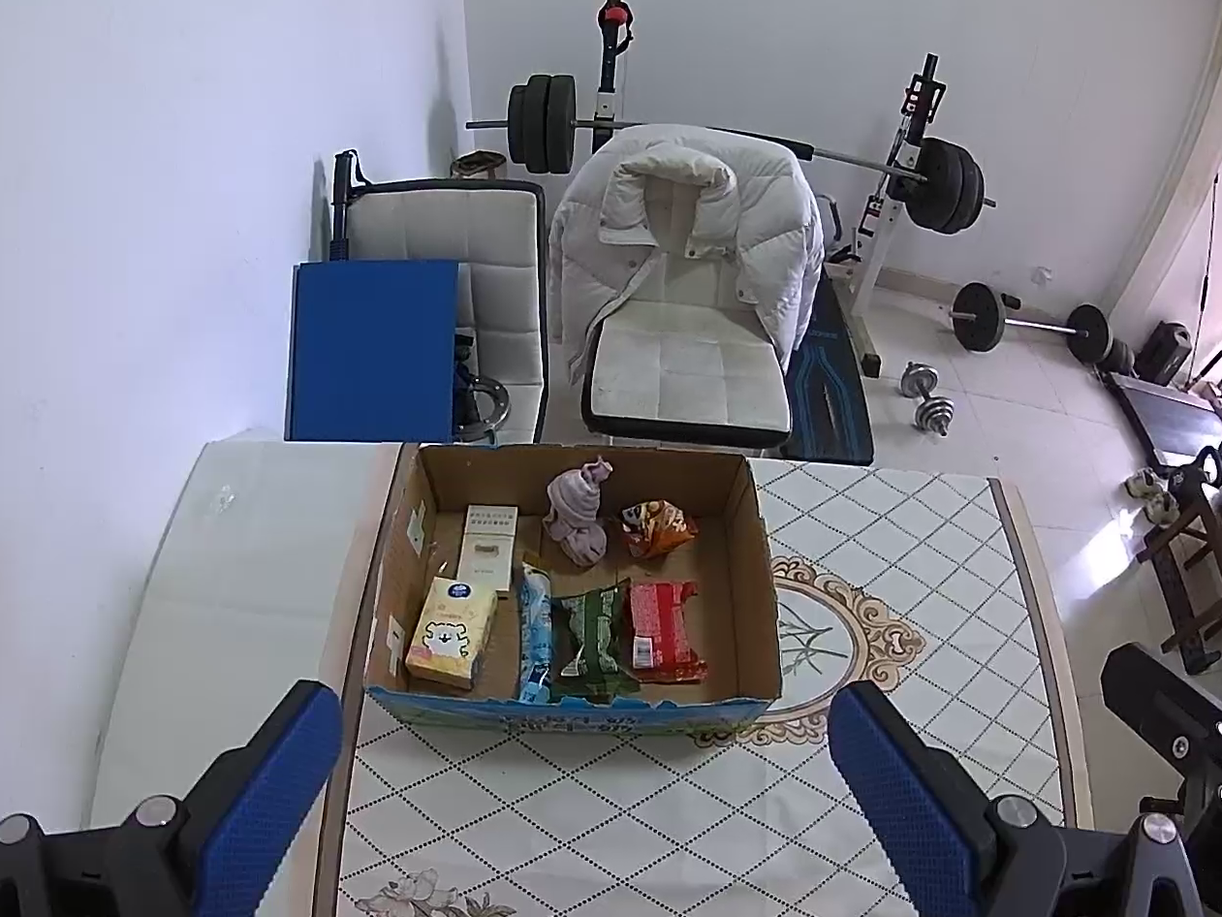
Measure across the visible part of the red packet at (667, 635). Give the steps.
Real span ≈ 9.7 cm
Opposite edges: (665, 581), (669, 682)
Apparent span = √((669 − 665)² + (682 − 581)²) = 101 px
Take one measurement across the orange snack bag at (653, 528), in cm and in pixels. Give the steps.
Real span ≈ 6.6 cm
Opposite edges: (625, 541), (685, 515)
Apparent span = √((685 − 625)² + (541 − 515)²) = 65 px
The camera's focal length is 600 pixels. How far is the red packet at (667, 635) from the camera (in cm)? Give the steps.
Depth = focal length × real span ÷ apparent span = 600 × 9.7 ÷ 101 = 57.6 cm
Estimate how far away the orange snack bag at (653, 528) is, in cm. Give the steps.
Depth = focal length × real span ÷ apparent span = 600 × 6.6 ÷ 65 = 60.9 cm
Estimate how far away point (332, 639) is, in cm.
57.0
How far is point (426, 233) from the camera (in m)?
0.970
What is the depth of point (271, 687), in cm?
53.6
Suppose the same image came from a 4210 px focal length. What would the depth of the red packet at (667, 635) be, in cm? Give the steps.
Depth = focal length × real span ÷ apparent span = 4210 × 9.7 ÷ 101 = 404.3 cm
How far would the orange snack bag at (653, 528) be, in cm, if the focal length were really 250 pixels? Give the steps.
Depth = focal length × real span ÷ apparent span = 250 × 6.6 ÷ 65 = 25.4 cm
